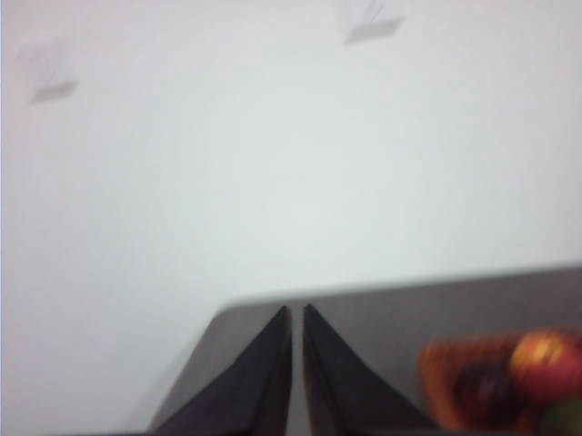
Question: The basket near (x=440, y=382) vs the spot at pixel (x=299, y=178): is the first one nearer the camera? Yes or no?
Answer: yes

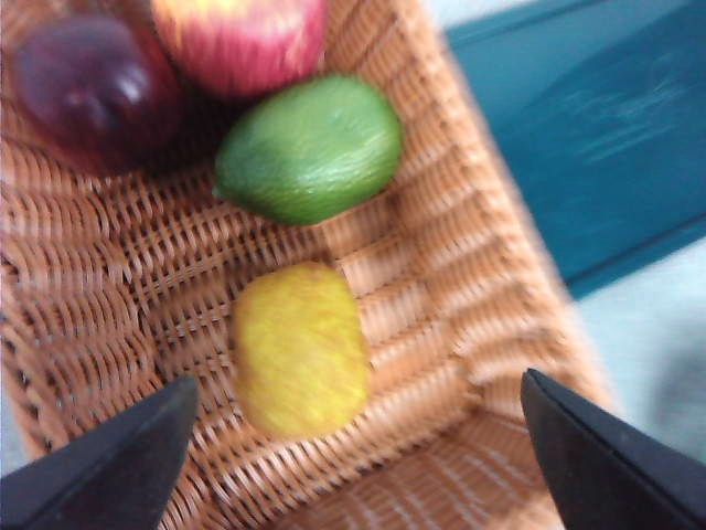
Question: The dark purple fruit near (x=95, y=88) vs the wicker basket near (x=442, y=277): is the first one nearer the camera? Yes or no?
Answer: yes

